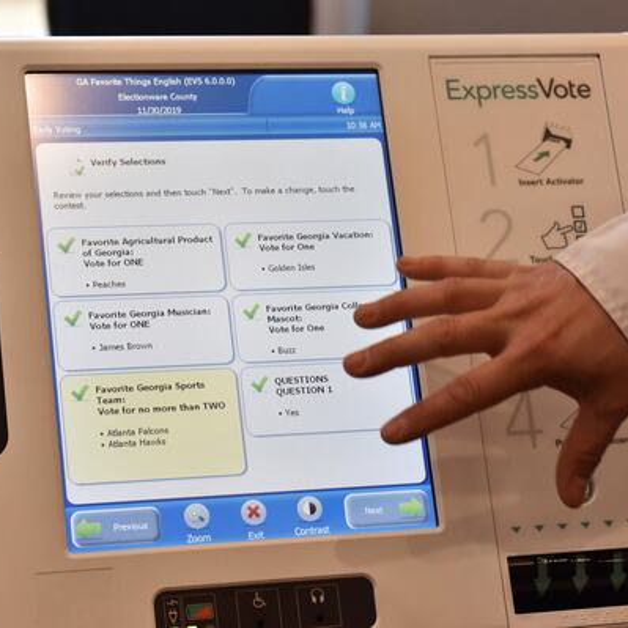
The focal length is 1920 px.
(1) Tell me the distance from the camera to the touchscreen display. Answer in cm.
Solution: It's about 116.2 cm away.
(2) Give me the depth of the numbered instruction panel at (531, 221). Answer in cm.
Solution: Approximately 122.3 cm.
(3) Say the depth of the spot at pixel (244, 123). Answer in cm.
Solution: Estimated at 120.2 cm.
